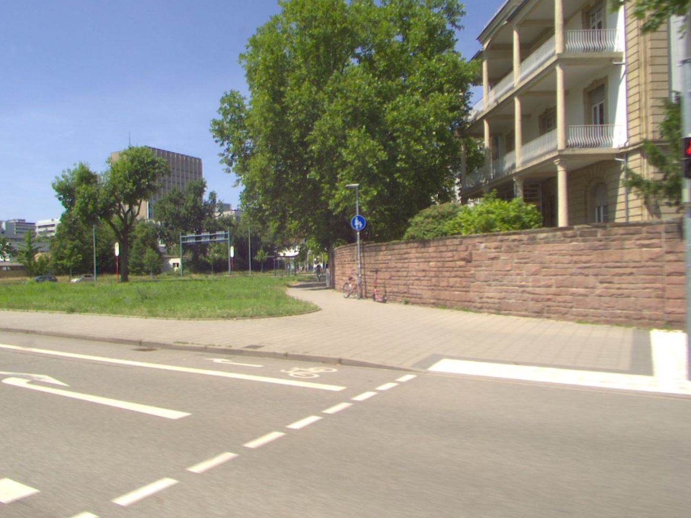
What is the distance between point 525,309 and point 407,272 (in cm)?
517

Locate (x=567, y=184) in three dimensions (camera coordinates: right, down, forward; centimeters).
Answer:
(1017, -330, 2560)

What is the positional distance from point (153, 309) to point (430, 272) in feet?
29.9

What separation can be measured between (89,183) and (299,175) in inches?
848

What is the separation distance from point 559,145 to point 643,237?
47.5 ft

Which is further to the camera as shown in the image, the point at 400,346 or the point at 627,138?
the point at 627,138

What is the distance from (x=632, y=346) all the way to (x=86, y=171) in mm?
40930

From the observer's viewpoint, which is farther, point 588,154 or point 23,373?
point 588,154

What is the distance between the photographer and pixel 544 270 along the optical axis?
14169mm

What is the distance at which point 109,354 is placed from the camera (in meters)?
9.95

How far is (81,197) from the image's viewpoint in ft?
127

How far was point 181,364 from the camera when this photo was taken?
8890mm

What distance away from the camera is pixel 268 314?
15258 mm

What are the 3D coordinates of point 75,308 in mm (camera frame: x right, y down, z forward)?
(-9361, 1669, 17283)

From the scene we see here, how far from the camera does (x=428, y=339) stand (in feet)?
36.7

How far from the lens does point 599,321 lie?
13093 mm

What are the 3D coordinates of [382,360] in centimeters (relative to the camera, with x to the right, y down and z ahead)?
(61, 165, 895)

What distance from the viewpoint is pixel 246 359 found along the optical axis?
31.1 feet

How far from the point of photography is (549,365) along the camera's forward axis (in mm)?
8780

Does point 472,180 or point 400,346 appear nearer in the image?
point 400,346

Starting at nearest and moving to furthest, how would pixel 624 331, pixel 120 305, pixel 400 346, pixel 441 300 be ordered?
pixel 400 346
pixel 624 331
pixel 441 300
pixel 120 305

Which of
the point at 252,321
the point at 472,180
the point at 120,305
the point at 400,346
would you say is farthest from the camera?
the point at 472,180

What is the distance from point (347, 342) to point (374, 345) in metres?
0.55
